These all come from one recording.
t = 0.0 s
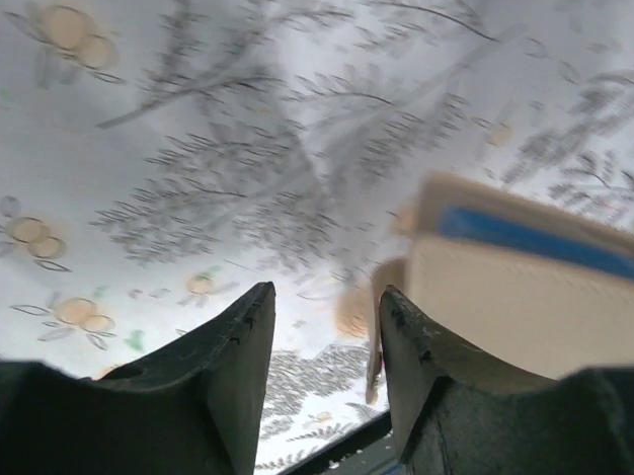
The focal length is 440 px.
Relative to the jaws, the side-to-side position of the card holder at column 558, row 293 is 2 inches to the right.
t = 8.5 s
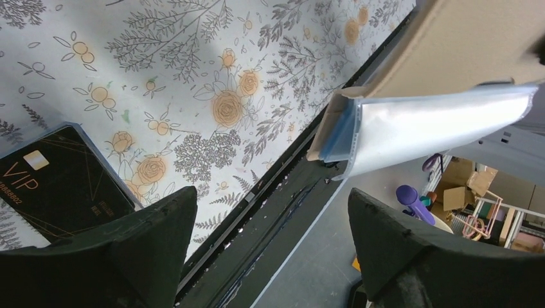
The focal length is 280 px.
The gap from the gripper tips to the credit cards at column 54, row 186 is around 6 inches.
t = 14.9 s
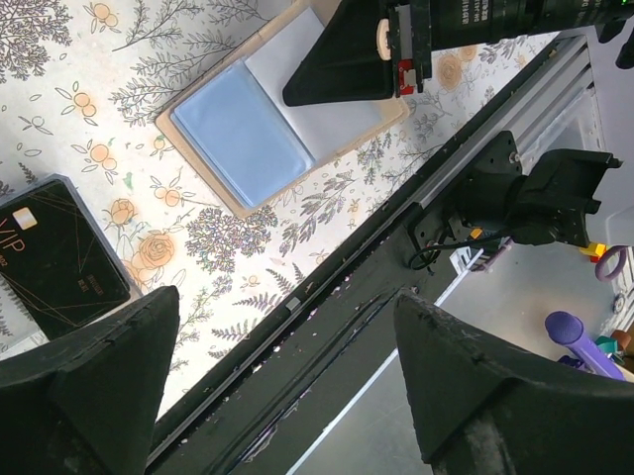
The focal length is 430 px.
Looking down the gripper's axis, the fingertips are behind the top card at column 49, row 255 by 3 inches.
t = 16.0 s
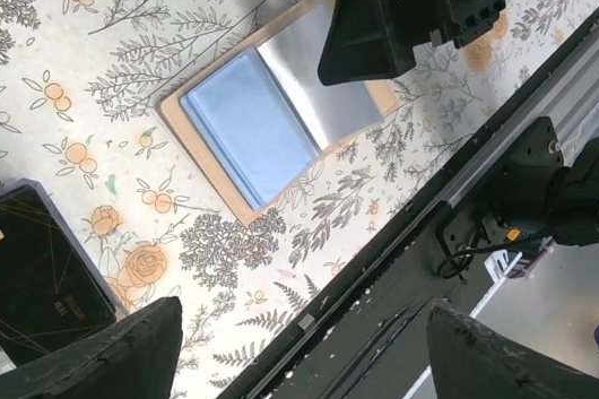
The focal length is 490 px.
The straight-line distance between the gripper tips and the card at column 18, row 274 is 7 inches.
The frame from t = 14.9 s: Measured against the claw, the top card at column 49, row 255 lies left.
